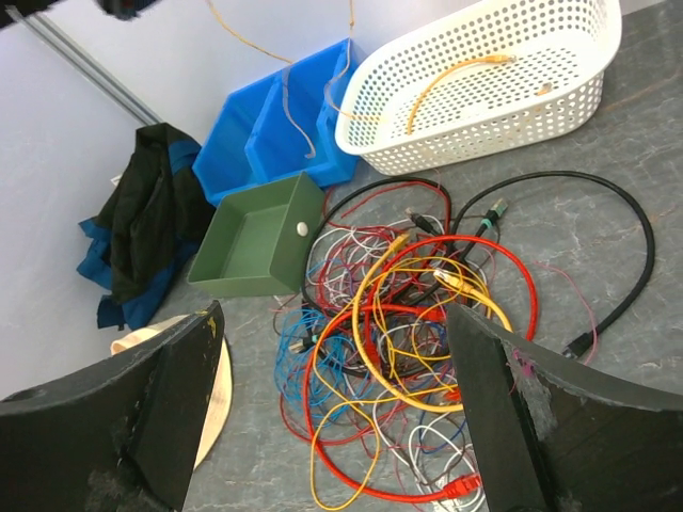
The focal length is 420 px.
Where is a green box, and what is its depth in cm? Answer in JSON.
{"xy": [256, 240], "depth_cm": 73.2}
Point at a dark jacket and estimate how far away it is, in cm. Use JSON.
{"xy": [139, 234], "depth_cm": 71.6}
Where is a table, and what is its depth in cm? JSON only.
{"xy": [639, 128], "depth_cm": 45.0}
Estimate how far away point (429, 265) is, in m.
0.50
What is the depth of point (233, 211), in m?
0.77
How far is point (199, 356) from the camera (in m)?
0.12
